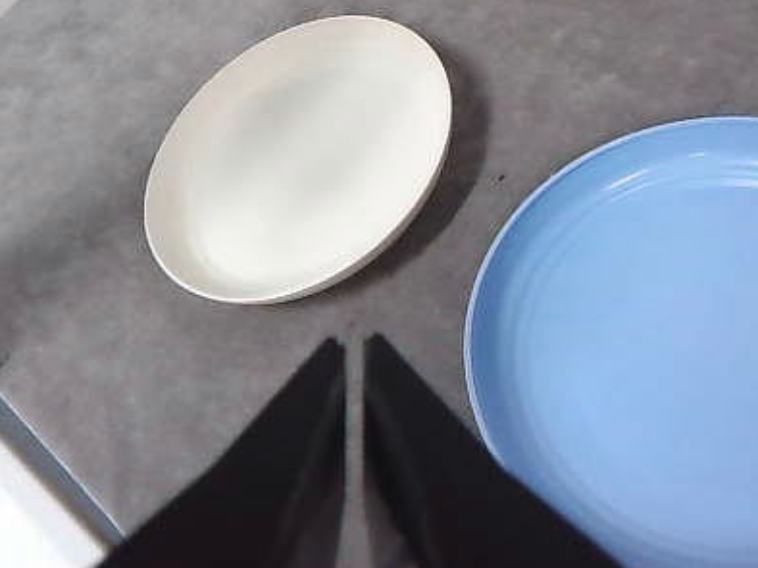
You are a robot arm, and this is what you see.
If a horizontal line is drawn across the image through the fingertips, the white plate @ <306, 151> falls above it.
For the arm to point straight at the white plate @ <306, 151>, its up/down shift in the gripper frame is 114 mm down.
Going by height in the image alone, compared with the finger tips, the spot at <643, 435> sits lower.
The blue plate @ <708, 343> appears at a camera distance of 356 mm.
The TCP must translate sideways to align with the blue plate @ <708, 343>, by 146 mm right.
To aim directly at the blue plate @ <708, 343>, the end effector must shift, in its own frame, down.
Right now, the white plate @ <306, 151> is 403 mm from the gripper tips.
